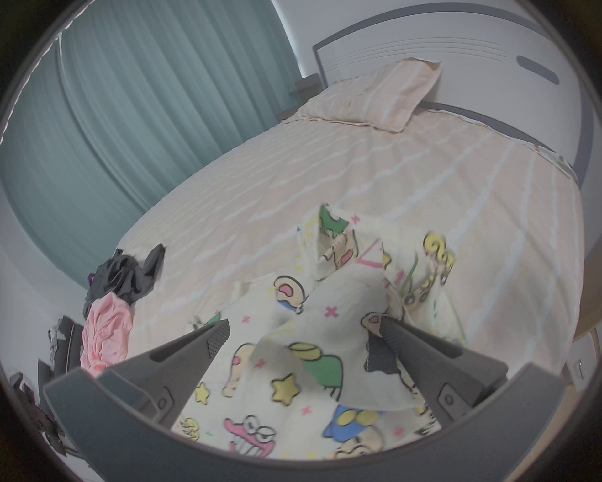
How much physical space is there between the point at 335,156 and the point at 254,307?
35.6 cm

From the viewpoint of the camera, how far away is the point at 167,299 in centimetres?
24.0

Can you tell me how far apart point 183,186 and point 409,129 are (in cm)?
111.2

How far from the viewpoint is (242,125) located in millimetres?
1115

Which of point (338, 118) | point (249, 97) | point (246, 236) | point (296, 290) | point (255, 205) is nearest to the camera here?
point (296, 290)

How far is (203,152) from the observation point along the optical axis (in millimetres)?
1093

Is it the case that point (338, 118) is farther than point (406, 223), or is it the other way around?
point (338, 118)

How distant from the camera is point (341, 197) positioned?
9.89 inches

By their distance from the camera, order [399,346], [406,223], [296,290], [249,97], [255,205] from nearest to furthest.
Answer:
[399,346]
[296,290]
[406,223]
[255,205]
[249,97]

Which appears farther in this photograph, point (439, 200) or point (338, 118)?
point (338, 118)

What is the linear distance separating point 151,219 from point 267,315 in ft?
3.282

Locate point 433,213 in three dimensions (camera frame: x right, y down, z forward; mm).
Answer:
(175, -36, 176)

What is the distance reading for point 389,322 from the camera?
0.081 metres

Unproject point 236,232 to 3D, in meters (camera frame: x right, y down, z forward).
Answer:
(-0.118, -0.017, 0.288)

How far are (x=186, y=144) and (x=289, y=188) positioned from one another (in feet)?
4.201

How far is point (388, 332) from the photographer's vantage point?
3.19 inches

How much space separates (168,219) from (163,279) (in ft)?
1.238

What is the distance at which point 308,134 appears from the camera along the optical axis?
534 millimetres

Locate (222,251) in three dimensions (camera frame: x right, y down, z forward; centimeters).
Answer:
(-13.7, 1.8, 26.7)

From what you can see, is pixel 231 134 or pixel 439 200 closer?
pixel 439 200

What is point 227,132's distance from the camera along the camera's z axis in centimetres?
109.2

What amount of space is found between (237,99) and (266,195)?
4.158ft

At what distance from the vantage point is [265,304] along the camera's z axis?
0.137 meters
